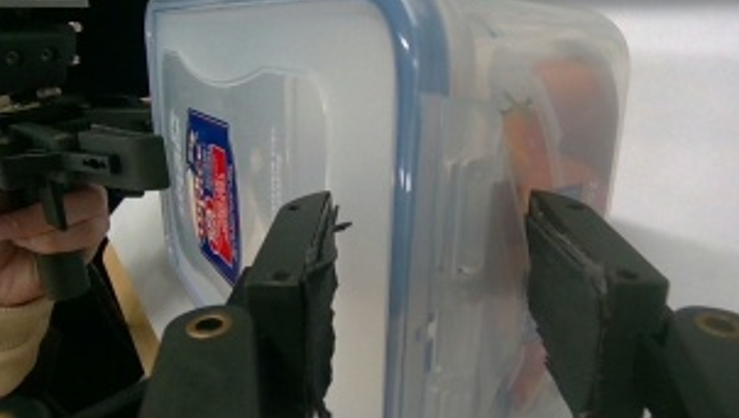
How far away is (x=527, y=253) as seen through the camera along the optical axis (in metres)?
0.101

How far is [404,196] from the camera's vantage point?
0.278 feet

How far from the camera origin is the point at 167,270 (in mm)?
381

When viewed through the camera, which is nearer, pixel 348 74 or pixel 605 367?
pixel 605 367

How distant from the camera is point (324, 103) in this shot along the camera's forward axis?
0.117 meters

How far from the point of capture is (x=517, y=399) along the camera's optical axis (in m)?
0.124

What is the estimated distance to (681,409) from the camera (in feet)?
0.204

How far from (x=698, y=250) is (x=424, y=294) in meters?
0.110

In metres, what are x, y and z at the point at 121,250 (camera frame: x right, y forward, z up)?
(-0.210, 0.457, -0.035)

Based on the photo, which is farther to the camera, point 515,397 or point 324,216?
point 515,397

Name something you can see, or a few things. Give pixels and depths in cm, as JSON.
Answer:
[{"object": "box", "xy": [297, 96], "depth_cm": 13.5}]

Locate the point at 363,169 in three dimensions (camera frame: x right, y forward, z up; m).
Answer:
(-0.001, 0.100, 0.007)

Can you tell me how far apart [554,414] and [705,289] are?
56 mm

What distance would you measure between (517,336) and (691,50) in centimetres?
14.6

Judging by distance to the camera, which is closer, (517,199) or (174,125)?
(517,199)

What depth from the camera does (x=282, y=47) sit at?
0.137 m

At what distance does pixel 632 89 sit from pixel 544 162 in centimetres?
12.4

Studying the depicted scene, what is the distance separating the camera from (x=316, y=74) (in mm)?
118
